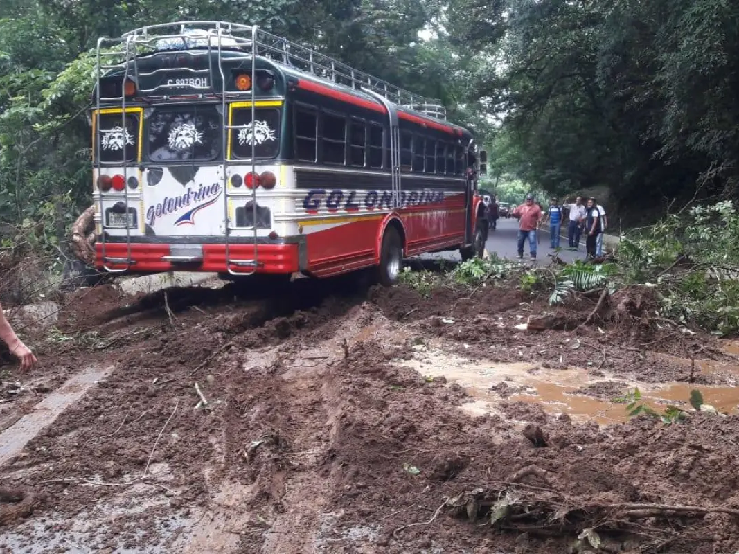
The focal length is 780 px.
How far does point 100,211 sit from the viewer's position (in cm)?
995

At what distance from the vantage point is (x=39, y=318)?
859 cm

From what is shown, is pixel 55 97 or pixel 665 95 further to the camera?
pixel 665 95

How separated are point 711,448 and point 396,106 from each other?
30.7 ft

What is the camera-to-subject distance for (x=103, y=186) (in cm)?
992

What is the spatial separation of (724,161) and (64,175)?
1695 cm

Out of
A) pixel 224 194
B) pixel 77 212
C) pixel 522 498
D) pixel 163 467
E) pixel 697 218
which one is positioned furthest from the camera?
pixel 77 212

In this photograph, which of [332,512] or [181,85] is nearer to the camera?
[332,512]

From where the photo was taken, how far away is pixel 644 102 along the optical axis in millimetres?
25986

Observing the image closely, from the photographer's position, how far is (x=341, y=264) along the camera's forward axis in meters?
11.0

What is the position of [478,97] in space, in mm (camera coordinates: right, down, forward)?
(4482, -7378, 32221)

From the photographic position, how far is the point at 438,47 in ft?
98.5

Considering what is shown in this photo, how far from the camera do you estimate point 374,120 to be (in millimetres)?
12070

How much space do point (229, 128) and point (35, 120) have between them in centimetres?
549

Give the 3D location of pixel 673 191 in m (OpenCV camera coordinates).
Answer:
(11.71, -3.29, 30.06)

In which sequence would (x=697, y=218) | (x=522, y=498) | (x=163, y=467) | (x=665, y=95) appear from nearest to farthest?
1. (x=522, y=498)
2. (x=163, y=467)
3. (x=697, y=218)
4. (x=665, y=95)

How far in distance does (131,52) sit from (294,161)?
2.45m

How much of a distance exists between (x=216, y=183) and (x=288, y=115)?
121cm

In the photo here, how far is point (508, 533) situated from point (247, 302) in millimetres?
6784

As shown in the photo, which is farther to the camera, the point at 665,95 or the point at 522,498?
the point at 665,95

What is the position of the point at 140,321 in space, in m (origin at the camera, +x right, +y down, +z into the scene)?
(-2.77, 0.54, 9.48)

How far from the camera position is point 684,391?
23.6 feet

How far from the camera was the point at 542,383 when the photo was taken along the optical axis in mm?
7368
